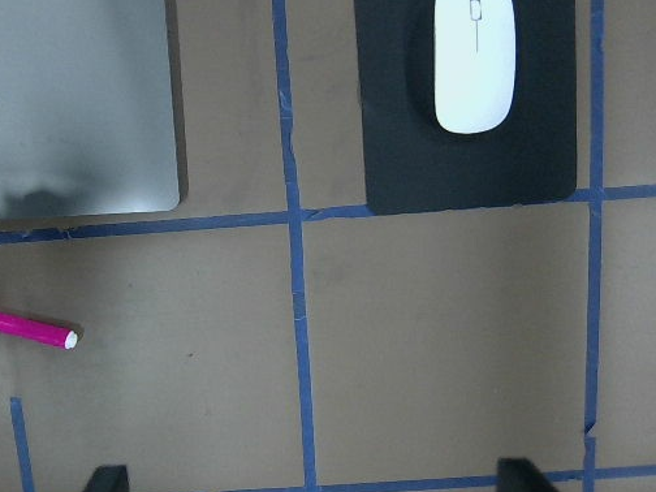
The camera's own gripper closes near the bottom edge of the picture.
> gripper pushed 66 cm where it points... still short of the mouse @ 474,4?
No.
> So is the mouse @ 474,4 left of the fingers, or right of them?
Right.
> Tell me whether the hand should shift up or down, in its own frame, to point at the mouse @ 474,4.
Up.
